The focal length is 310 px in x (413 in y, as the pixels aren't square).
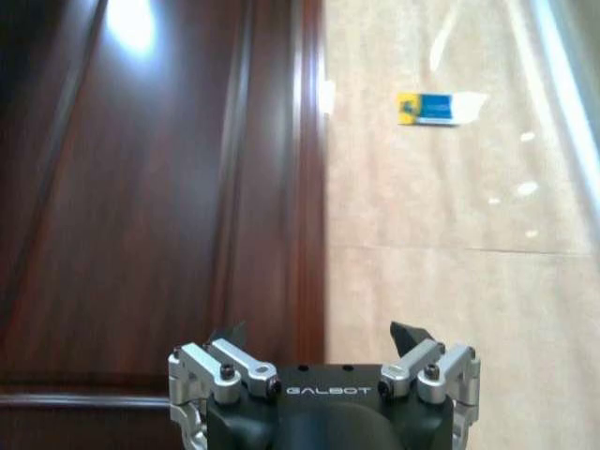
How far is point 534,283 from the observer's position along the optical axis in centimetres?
41.9

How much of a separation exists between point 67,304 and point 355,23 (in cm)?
55.1

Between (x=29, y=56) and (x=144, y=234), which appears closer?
(x=144, y=234)

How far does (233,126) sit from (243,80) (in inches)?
2.58

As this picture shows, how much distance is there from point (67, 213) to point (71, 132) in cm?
9.3

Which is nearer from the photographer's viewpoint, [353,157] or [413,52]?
[353,157]

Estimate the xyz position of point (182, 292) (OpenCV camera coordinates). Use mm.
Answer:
(-141, 54, 356)

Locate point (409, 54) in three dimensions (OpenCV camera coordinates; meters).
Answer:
(0.186, -0.232, 0.543)

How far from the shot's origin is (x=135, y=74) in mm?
446

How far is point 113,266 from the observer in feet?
1.187

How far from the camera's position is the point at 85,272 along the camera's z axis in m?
0.360

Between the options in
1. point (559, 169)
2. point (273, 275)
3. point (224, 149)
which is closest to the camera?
point (273, 275)

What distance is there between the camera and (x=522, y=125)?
0.498 m

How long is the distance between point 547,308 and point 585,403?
0.289ft

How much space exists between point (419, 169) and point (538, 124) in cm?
21.6

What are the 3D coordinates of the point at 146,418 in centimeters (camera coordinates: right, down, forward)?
(-16.9, 15.2, 32.8)

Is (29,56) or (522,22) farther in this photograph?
(522,22)

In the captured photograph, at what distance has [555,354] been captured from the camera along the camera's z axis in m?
0.392

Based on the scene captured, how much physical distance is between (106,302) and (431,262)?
41.0 cm

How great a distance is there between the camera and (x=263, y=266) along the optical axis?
1.187ft

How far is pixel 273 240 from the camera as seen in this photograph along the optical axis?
0.373 meters

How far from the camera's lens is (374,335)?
399 millimetres

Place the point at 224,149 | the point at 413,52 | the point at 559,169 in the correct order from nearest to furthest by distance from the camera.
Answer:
the point at 224,149 → the point at 559,169 → the point at 413,52
